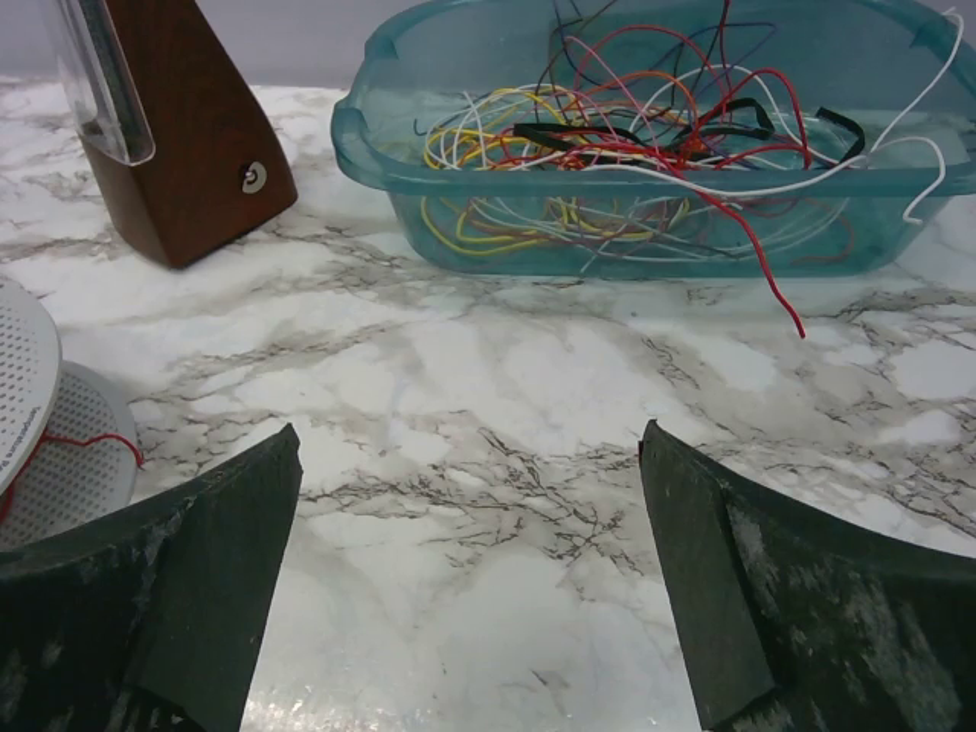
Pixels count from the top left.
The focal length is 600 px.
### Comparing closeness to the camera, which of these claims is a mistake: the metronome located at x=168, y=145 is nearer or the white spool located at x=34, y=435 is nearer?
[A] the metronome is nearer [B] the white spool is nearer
A

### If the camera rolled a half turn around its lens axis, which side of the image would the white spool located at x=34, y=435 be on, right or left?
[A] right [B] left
A

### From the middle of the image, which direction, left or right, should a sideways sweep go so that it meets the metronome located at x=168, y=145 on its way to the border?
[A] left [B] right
A

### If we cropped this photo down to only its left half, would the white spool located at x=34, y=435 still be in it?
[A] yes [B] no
A

